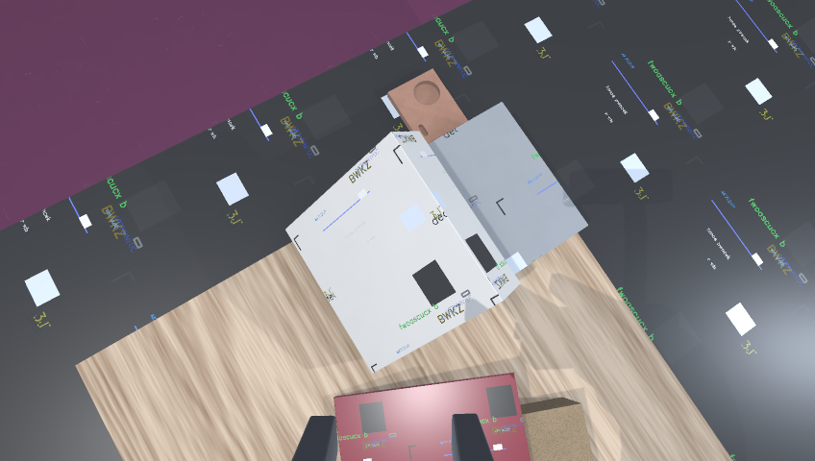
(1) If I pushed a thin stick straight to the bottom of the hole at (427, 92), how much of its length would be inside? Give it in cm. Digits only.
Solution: 0.6
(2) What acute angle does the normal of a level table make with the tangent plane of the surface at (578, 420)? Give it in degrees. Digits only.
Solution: 90
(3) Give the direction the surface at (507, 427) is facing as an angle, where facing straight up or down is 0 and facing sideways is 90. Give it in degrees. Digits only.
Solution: 16
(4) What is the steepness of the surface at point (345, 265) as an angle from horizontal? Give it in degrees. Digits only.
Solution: 41
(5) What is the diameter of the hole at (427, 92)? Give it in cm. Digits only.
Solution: 2.5
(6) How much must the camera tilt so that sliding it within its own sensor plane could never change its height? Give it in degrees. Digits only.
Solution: 13
